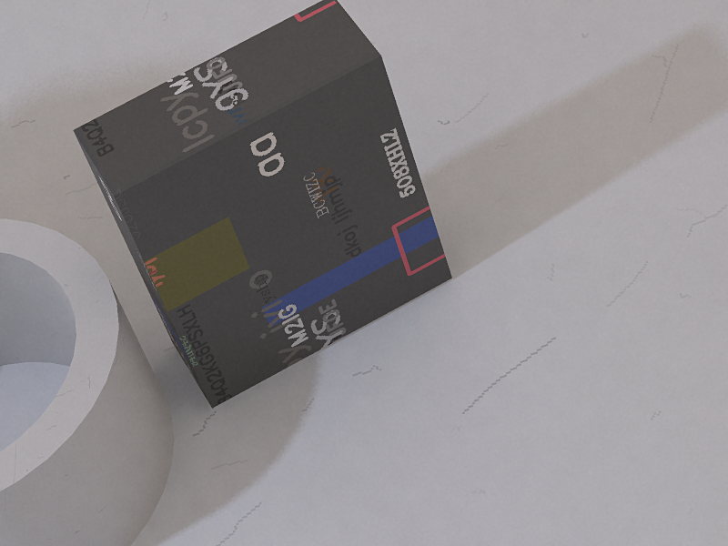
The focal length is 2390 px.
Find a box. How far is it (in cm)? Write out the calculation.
Location: (269, 198)
Endpoints: (139, 270), (405, 132)
Span in the image = sqrt((405 - 139)^2 + (270 - 132)^2) = 300 px
Actual span ≈ 7.7 cm
Depth = focal length * actual span / span in the image = 2390 * 7.7 / 300 = 61.3 cm
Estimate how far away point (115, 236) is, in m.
0.690
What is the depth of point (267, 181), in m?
0.595
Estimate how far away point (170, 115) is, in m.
0.589
